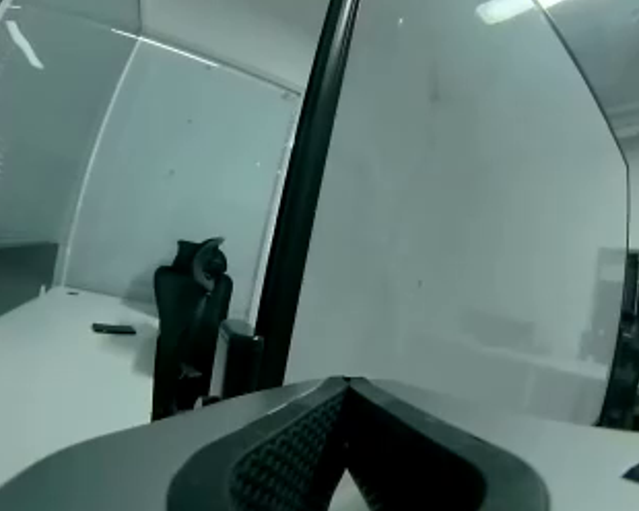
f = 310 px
Q1. From where this photo was taken, how far away is the spot at pixel (353, 93)?
A1. 197 mm

Q2. Who's farther from the camera here, the spot at pixel (122, 365) or the spot at pixel (293, 343)?
A2. the spot at pixel (122, 365)

Q3. Need depth of the board at pixel (466, 190) from the camera.
A3. 268 mm

Q4. From where the camera stands, is the spot at pixel (370, 365) or the black office chair at pixel (188, 314) closer?
A4. the spot at pixel (370, 365)

Q5. What's the range from the camera to the spot at pixel (135, 112)?
A5. 1668 mm

